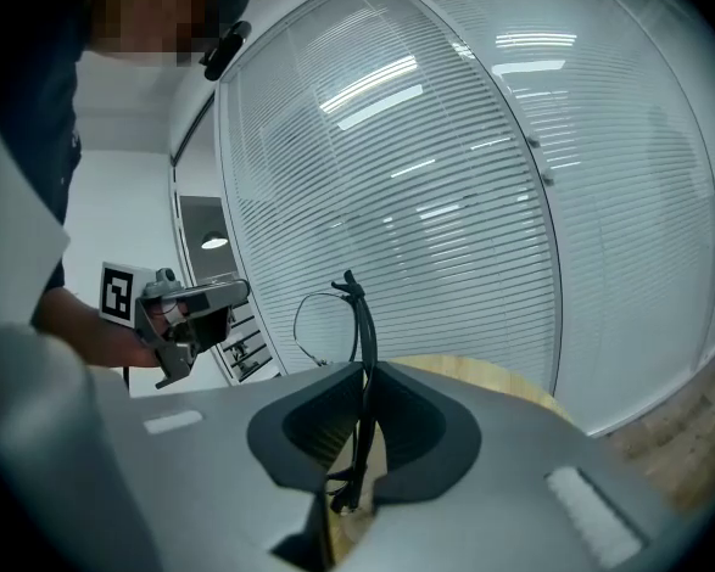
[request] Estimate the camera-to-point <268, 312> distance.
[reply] 32.6 inches.
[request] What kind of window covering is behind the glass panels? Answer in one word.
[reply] Blinds
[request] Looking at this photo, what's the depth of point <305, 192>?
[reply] 23.5 inches.
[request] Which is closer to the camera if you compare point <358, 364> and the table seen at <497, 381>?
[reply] Point <358, 364>.
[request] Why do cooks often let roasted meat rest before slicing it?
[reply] Resting helps the meat keep more of its juices when it is cut.
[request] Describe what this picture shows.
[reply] A wide-angle view from a gripper shows its dark jaws around a thin black object, with a person holding another device on the left and glass panels with blinds behind.
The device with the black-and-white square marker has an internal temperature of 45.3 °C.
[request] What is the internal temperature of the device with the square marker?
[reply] 45.3 °C
